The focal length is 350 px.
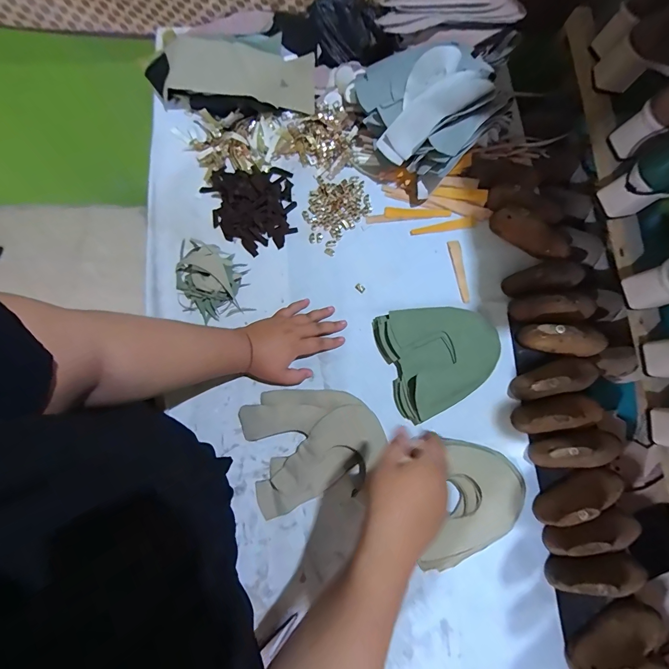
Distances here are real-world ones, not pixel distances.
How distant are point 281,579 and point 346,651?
225 mm

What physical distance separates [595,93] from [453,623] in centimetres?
81.9

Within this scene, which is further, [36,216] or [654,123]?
[36,216]

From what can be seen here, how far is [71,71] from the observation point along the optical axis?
2.985 feet

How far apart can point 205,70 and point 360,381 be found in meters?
0.65

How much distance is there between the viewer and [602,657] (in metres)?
0.44

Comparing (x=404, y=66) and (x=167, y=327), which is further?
(x=404, y=66)

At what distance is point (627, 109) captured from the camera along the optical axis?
542 mm

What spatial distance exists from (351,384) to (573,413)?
12.55 inches

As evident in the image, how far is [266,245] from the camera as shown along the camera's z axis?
0.60m

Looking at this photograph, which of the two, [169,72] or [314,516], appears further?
[169,72]

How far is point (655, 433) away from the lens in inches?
16.73

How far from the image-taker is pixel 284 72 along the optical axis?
654 millimetres

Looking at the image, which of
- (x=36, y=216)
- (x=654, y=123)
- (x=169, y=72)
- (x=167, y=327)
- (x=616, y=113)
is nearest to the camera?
(x=167, y=327)

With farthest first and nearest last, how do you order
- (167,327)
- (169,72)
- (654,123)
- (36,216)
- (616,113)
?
1. (36,216)
2. (169,72)
3. (616,113)
4. (654,123)
5. (167,327)

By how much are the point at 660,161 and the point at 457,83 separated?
11.32 inches

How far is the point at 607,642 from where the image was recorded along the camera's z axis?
1.483 ft

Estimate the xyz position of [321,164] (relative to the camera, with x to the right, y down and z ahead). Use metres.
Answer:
(-0.023, -0.309, 0.630)

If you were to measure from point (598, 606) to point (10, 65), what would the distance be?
5.388 feet

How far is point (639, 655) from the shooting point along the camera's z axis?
43.5 cm

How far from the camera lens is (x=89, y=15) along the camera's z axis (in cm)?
76.2

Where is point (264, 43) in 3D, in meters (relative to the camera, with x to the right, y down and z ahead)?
(-0.136, -0.568, 0.679)

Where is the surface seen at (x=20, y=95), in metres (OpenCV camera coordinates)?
(-0.897, -0.683, 0.993)
